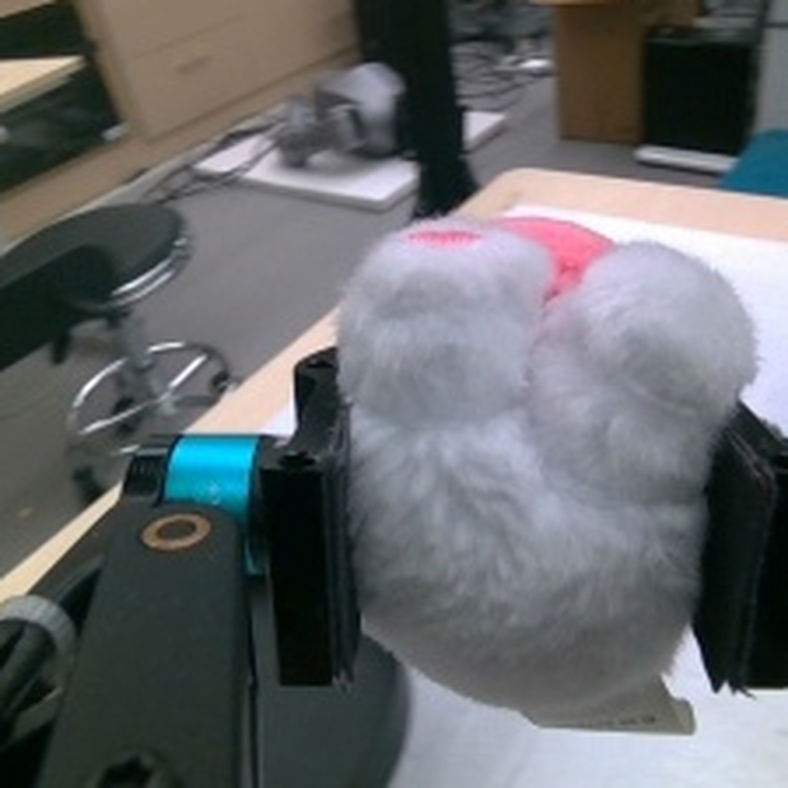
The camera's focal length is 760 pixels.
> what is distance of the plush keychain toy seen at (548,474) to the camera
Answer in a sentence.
Measured from the camera, the plush keychain toy seen at (548,474) is 7.9 cm away.
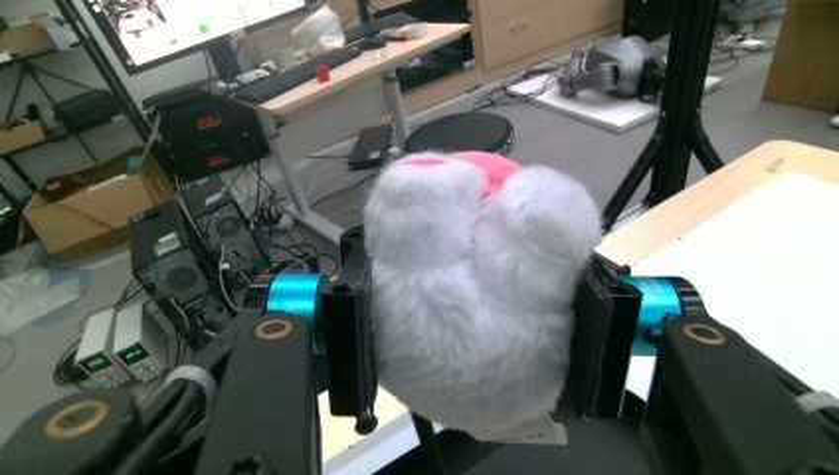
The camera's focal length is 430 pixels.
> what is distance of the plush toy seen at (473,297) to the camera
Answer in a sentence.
Measured from the camera, the plush toy seen at (473,297) is 7.9 cm away.
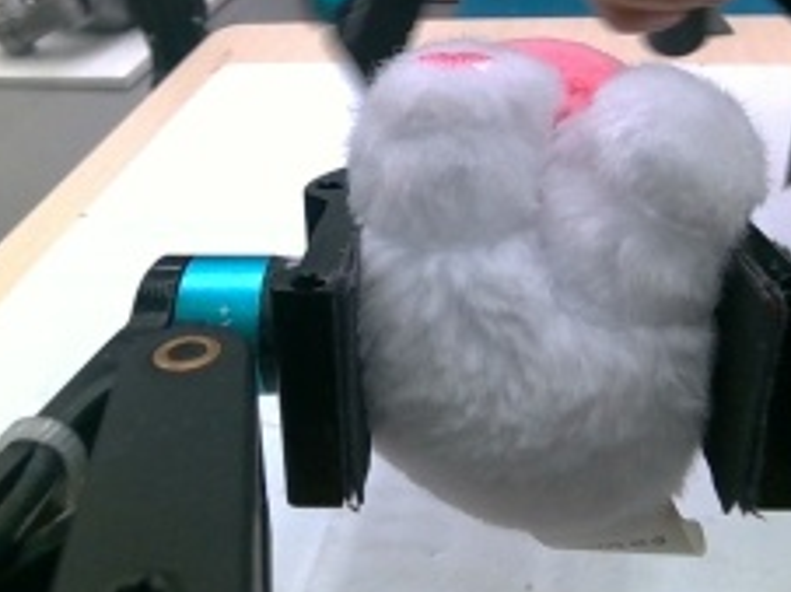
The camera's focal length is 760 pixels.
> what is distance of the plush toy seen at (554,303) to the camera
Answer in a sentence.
Measured from the camera, the plush toy seen at (554,303) is 7.9 cm away.
